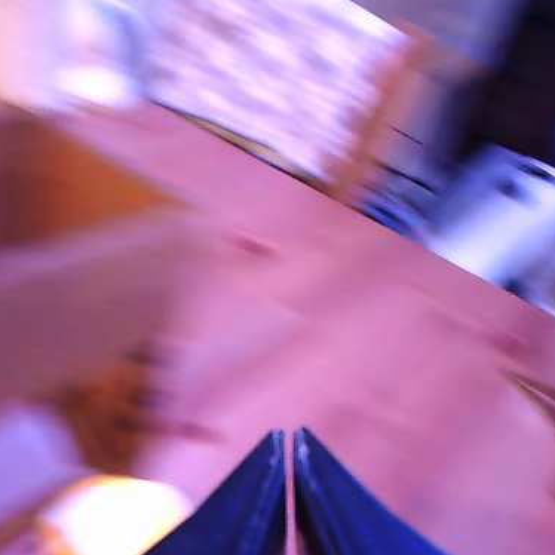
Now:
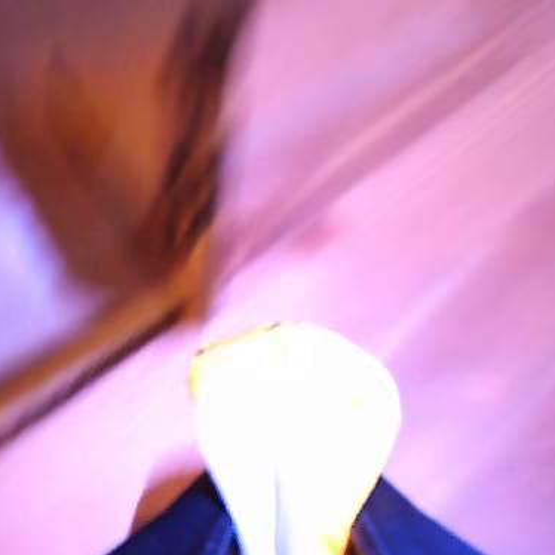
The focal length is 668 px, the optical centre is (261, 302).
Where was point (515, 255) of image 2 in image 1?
hidden
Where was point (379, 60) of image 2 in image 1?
[250, 349]
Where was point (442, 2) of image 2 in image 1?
[286, 316]
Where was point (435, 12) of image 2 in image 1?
[281, 322]
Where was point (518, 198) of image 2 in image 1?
[323, 425]
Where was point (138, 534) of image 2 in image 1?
on the gripper
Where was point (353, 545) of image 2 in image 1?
on the gripper
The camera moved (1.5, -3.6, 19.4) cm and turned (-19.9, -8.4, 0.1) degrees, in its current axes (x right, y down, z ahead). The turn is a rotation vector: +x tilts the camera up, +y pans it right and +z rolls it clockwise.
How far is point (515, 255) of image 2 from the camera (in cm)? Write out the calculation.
In image 1: hidden, so can't triangulate
Depth ≈ 22.1 cm
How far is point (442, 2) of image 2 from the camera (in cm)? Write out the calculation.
In image 1: (286, 316)
Lens distortion: small
Without the rotation = (286, 316) rotated by (19.9, 8.4, -0.1) degrees = (390, 73)
Disparity in y = 73 - 2 = 71 px
Pixels from centre = 73 - 302 = -229 px
Depth = (focal length × move down - pixels from centre × move ahead) / disparity = (668 × (-3.6) - (-229) × 19.4) / 71 = (-2404.8 - (-4442.6)) / 71 = 2037.8 / 71 = 28.7 cm
